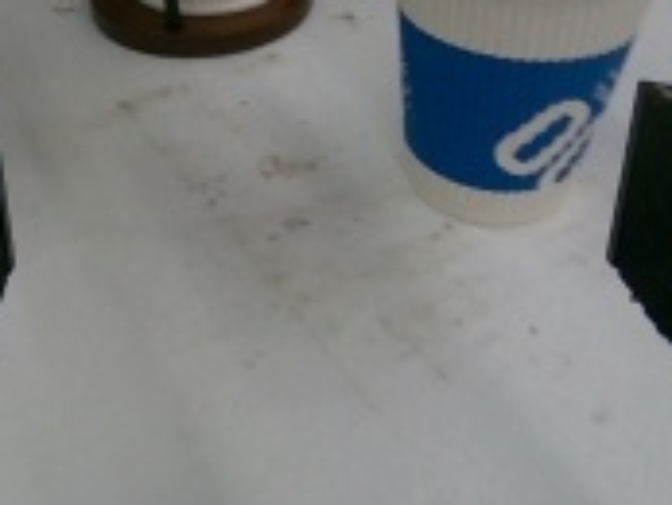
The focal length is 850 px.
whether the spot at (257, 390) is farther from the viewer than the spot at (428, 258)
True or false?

False

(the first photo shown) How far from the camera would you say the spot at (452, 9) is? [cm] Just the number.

23.6

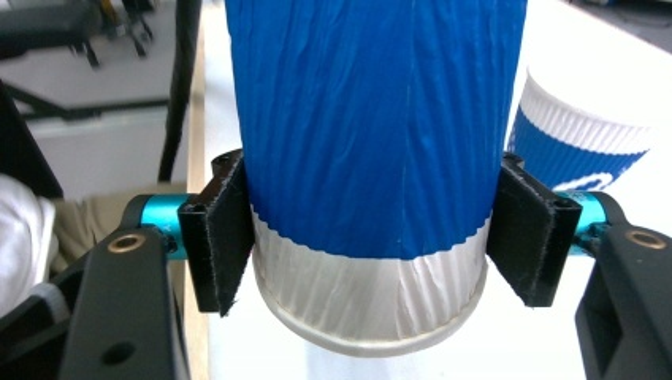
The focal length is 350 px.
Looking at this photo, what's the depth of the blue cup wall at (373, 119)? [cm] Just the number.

6.2

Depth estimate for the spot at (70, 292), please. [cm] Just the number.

6.9

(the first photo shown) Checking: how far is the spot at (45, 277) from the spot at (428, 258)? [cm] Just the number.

12.4

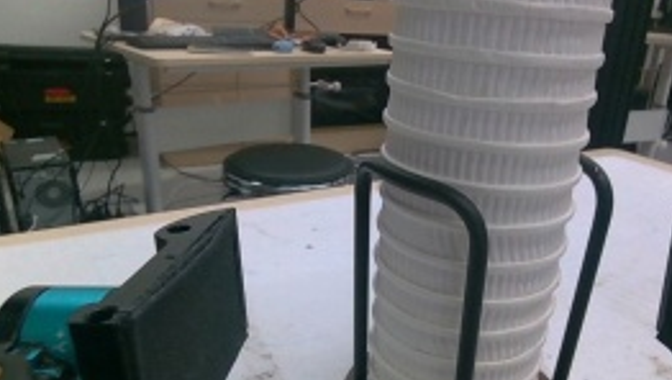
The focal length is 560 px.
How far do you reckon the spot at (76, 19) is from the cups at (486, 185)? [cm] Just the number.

301.4

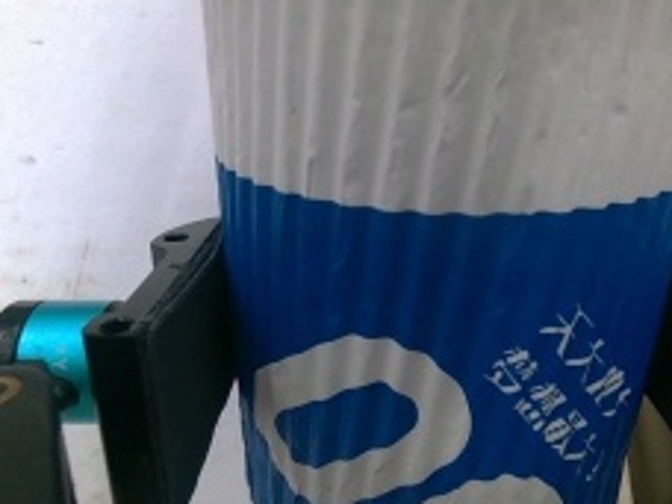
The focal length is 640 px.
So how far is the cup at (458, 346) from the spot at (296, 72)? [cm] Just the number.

3.3

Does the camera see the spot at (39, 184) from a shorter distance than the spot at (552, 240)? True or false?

False

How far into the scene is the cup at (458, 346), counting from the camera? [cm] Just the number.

6.8

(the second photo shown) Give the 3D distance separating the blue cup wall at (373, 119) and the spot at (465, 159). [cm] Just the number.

2.2

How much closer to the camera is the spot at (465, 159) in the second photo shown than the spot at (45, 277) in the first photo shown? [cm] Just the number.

19.4

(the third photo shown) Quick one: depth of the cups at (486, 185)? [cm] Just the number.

18.4

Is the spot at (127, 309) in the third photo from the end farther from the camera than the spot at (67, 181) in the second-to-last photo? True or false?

False

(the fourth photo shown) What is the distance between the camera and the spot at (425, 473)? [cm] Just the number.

7.4

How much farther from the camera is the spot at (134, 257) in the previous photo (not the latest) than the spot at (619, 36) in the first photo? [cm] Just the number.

18.1

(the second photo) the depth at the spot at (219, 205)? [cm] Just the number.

8.1

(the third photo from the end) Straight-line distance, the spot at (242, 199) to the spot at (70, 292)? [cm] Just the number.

4.1

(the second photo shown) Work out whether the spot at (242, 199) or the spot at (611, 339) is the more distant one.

spot at (242, 199)

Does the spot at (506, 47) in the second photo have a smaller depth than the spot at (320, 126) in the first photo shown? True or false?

True

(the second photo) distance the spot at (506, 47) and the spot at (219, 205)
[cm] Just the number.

6.9

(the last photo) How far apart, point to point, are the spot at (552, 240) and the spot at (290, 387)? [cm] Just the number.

3.6

